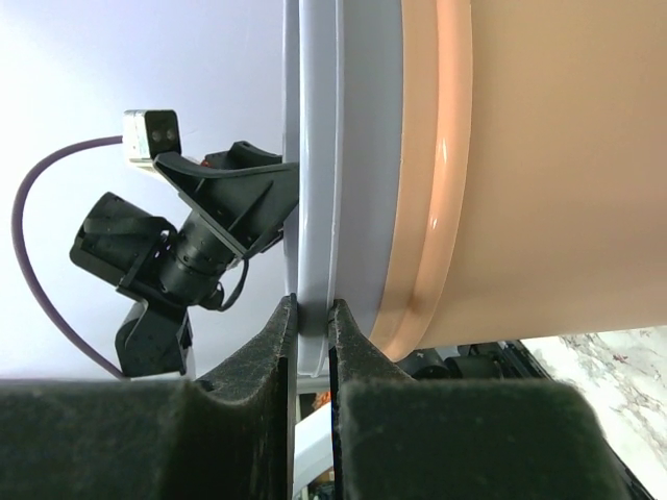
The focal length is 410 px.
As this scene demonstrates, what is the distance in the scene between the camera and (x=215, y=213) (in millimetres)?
299

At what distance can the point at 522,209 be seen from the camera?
0.13 meters

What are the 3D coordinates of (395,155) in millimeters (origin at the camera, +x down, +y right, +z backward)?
(-28, 17, -117)

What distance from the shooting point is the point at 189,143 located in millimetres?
594

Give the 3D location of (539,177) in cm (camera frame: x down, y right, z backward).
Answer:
(-2.4, 6.4, -12.8)

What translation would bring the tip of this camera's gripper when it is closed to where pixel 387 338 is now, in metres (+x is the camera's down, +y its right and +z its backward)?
(0.013, 0.025, -0.008)

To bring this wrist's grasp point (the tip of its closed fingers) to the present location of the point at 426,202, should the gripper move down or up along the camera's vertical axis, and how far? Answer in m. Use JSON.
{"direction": "up", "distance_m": 0.035}

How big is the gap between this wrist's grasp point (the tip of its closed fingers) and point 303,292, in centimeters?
2.0

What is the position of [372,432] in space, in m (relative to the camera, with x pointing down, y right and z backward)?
(0.014, 0.003, -0.031)

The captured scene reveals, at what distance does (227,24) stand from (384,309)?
529 mm

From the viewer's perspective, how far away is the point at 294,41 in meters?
0.28

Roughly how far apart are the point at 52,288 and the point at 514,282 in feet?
2.41

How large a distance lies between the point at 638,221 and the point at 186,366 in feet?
1.27

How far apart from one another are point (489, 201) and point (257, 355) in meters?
0.09

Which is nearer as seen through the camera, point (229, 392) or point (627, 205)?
point (229, 392)

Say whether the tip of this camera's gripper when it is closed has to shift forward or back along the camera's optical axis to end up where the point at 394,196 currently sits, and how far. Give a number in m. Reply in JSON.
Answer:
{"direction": "back", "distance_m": 0.028}

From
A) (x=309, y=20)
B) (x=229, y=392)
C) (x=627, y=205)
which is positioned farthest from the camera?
(x=627, y=205)

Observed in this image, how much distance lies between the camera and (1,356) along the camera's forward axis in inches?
27.65

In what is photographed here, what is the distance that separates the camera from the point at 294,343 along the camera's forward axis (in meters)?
0.10

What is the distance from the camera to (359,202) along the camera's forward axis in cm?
11.9

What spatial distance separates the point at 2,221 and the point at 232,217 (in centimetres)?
51.1

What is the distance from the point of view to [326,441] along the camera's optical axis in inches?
18.72

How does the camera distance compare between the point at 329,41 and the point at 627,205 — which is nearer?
the point at 329,41

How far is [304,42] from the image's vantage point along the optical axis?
0.10 meters

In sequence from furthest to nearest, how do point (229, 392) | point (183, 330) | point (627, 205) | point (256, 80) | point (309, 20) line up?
point (256, 80)
point (183, 330)
point (627, 205)
point (309, 20)
point (229, 392)

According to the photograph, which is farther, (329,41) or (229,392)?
(329,41)

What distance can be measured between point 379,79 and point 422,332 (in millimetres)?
88
